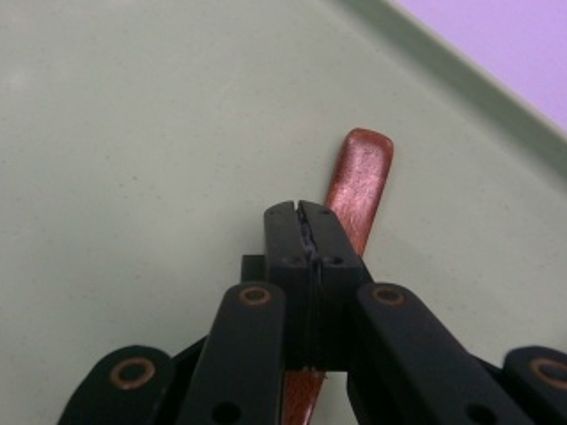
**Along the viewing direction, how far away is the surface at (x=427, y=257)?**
Close to 119 millimeters.

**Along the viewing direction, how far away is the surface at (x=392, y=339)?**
Close to 61 millimeters.

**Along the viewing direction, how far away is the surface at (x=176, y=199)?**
Close to 121 millimeters.

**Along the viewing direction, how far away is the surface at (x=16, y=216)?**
Close to 118 millimeters.

